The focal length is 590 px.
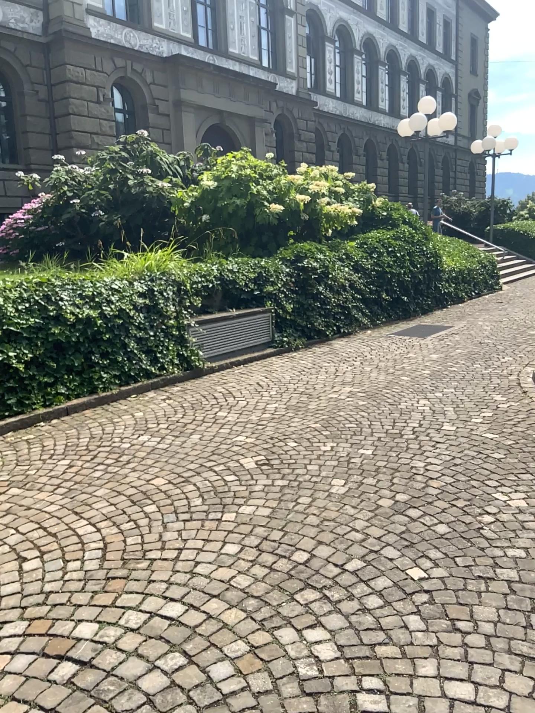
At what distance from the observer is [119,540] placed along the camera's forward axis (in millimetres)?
3049

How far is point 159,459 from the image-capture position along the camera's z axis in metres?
4.31

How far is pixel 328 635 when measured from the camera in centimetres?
230

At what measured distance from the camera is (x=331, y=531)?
10.1 feet

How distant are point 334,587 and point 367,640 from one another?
0.36 m

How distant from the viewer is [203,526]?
319cm

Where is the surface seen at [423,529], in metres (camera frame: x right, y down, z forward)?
(0.81, 0.93, 3.06)

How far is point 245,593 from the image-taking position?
2578 mm

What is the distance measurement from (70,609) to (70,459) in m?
2.02

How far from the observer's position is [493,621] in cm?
234

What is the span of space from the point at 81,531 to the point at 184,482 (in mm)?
832

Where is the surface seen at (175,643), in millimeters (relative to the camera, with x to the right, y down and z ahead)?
(-348, 1129, 2268)

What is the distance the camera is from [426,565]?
8.98 feet

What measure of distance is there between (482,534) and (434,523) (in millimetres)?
241

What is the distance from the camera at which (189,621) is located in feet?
7.85

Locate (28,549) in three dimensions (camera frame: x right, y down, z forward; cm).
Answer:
(-120, 100, 297)
